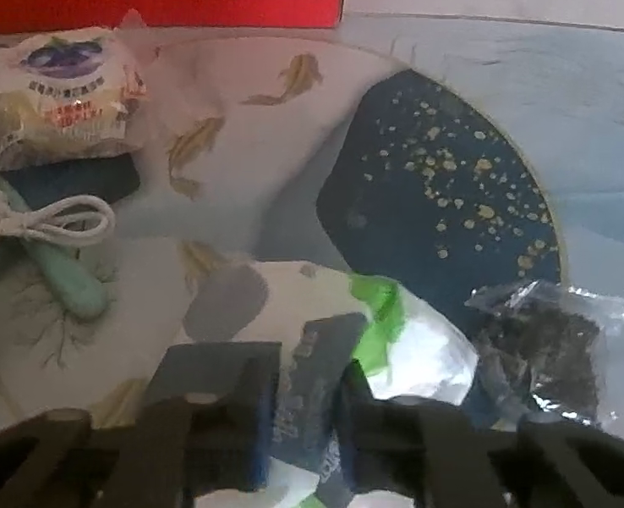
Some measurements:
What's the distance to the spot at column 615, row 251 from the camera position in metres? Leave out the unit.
0.251
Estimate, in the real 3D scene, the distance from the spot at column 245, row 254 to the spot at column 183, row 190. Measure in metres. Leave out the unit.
0.042
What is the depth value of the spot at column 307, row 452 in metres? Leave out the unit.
0.126
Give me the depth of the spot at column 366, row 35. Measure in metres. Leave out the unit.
0.335
